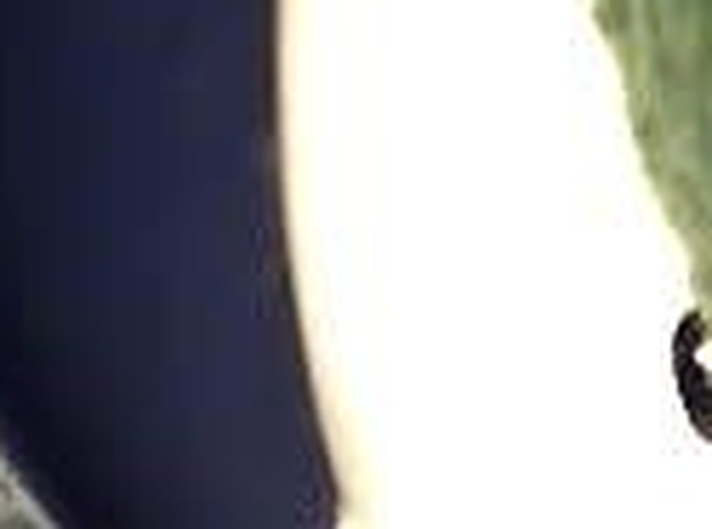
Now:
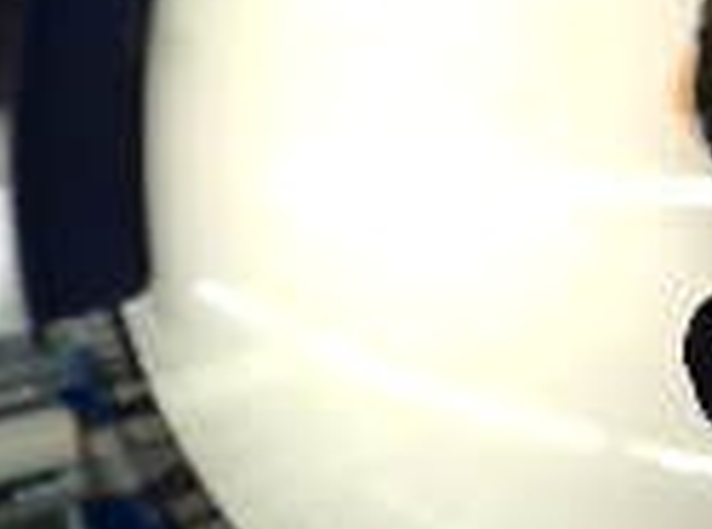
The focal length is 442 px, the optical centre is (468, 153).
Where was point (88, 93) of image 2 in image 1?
[241, 308]
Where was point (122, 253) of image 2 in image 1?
[318, 488]
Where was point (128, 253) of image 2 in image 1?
[325, 483]
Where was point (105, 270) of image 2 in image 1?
[298, 520]
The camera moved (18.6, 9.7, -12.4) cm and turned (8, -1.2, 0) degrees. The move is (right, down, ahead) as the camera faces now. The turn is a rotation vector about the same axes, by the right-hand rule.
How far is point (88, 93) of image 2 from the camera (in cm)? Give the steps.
Same point in image 1: (241, 308)
Lens distortion: too large to triangulate
Depth by eye ≈ 22.8 cm
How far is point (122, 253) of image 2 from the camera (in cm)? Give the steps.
Same point in image 1: (318, 488)
Lens distortion: too large to triangulate
Depth by eye ≈ 26.2 cm
